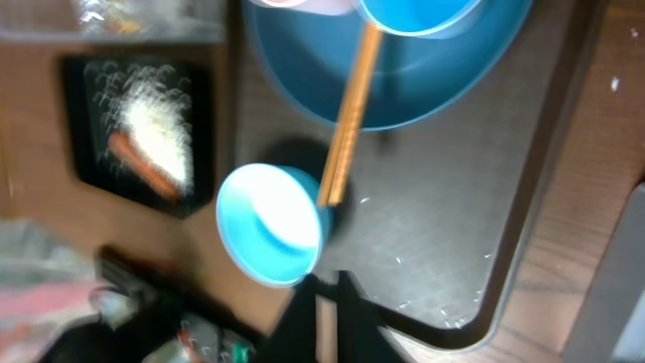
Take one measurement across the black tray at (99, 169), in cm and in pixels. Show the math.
Real span ~ 18.9 cm
Opposite edges: (136, 56), (139, 201)
Apparent span = sqrt((139 - 136)**2 + (201 - 56)**2) = 145 px
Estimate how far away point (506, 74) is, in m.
0.229
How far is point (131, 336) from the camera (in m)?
0.425
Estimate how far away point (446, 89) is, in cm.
22.0
